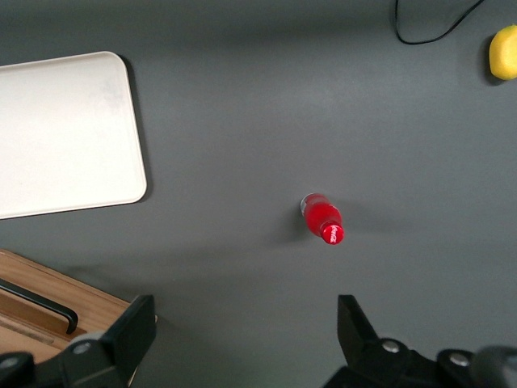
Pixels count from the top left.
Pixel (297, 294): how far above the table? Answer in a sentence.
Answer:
It's 0 mm up.
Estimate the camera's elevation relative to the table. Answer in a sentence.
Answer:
It's 573 mm up.
